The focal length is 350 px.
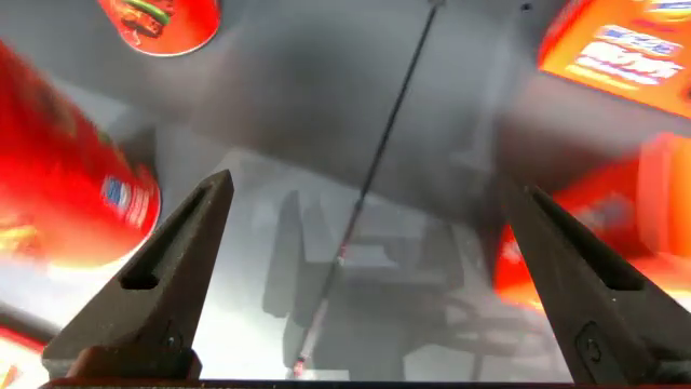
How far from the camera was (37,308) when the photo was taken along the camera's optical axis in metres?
0.178

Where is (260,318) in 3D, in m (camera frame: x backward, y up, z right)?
(-0.184, -0.065, -0.043)

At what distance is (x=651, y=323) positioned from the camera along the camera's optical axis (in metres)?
0.067

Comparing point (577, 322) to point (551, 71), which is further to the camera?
point (551, 71)

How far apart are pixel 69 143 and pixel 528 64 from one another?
0.275m

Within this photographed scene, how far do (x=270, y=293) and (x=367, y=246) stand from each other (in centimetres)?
5.9

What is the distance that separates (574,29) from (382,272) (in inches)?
7.28

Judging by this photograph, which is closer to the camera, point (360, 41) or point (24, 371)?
point (24, 371)

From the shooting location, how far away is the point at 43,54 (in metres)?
0.239

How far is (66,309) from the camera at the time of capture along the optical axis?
18.0 centimetres

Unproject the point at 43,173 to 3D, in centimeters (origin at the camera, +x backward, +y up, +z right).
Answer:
(-11.7, 0.6, -10.0)

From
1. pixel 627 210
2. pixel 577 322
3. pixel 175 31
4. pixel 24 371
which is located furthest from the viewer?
pixel 175 31

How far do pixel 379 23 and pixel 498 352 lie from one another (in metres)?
0.233

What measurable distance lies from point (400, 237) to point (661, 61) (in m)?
0.189

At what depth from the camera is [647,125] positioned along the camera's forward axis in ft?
0.793

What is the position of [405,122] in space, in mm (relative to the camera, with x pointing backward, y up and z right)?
(-236, 47, 41)

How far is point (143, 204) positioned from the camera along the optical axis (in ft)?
0.604

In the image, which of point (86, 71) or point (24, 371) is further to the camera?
point (86, 71)

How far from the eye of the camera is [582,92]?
0.250 m

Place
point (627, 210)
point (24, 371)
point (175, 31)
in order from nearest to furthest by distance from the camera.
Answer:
1. point (627, 210)
2. point (24, 371)
3. point (175, 31)

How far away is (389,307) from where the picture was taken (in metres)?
0.189

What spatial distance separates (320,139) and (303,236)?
0.065m

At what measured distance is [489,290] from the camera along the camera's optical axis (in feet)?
0.642
